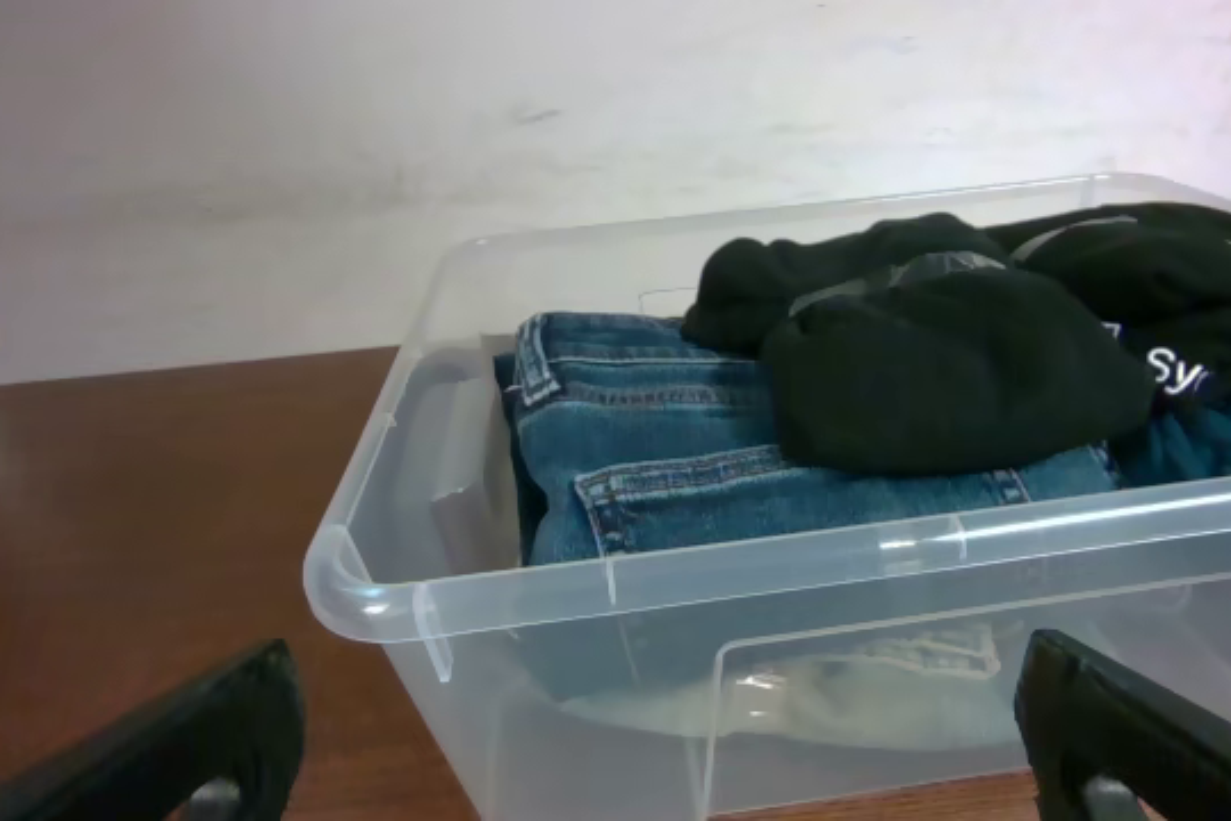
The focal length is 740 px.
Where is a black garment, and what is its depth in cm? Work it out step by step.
Pixel: (949, 375)
Opposite edges: (775, 412), (1115, 342)
Size in the image = √((1115 - 775)² + (412 - 342)²) = 347 px
True size ≈ 11.4 cm
Distance from the camera = focal length · true size / size in the image = 740 · 11.4 / 347 = 24.3 cm
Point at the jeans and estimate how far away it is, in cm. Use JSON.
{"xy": [659, 470], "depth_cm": 23.8}
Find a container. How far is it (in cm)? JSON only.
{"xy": [716, 641], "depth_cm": 19.9}
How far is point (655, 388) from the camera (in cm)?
28.3
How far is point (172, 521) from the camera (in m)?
0.428
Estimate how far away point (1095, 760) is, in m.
0.079
